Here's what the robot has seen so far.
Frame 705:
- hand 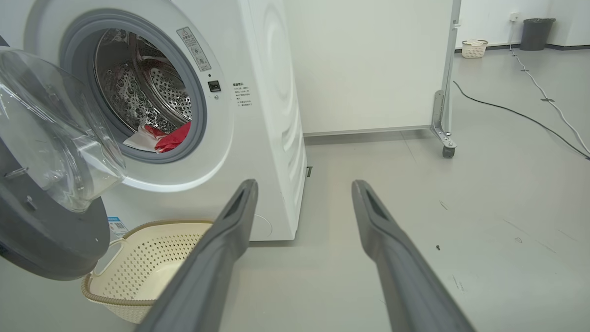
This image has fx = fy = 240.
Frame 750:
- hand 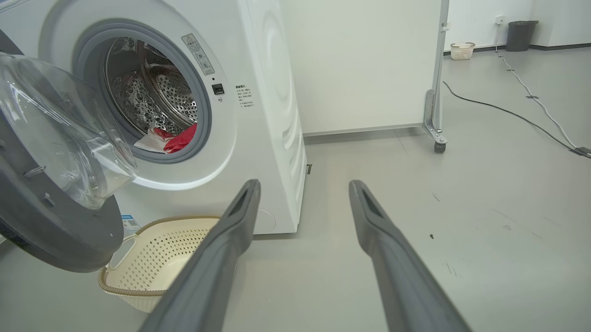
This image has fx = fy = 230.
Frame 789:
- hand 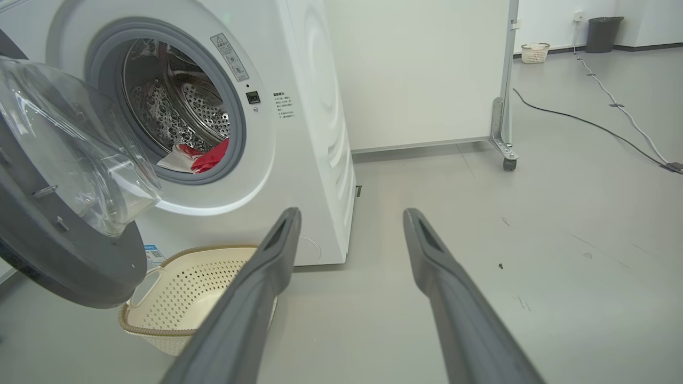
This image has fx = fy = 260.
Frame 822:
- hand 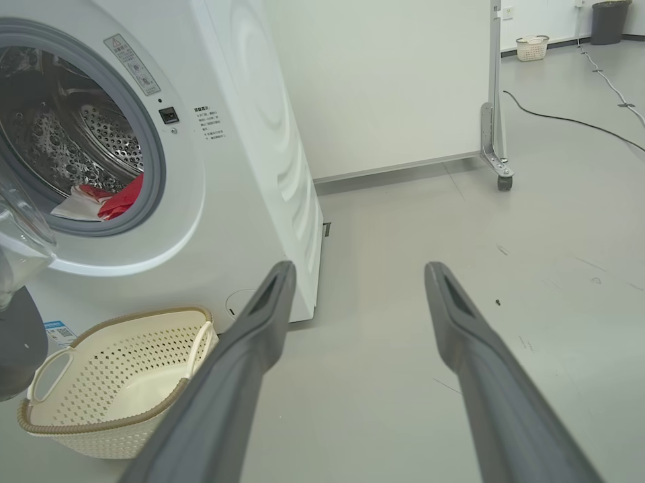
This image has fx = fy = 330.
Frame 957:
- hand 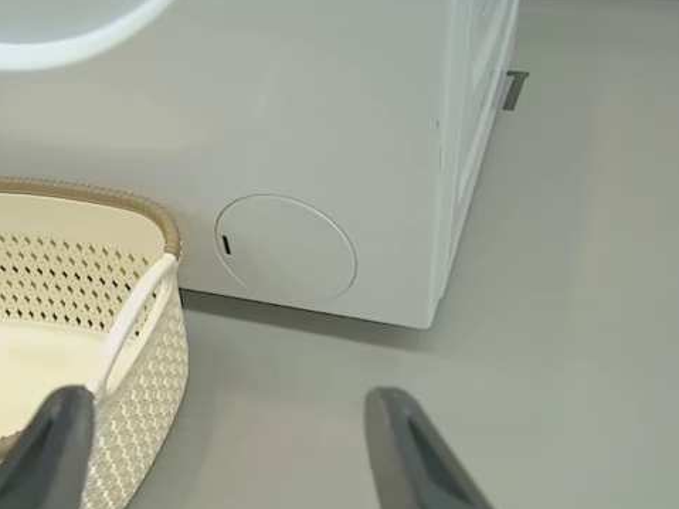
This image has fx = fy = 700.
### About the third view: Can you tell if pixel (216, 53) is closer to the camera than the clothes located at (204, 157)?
Yep.

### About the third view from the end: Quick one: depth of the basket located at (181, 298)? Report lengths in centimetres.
66.8

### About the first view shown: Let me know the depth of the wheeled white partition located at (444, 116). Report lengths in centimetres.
107.2

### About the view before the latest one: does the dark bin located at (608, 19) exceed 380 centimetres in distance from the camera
Nope.

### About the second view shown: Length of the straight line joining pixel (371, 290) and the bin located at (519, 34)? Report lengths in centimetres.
309.6

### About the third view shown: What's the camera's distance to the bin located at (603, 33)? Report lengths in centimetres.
211.4

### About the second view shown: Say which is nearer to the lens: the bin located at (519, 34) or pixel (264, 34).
pixel (264, 34)

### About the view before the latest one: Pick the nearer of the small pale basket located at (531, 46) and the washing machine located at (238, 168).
washing machine

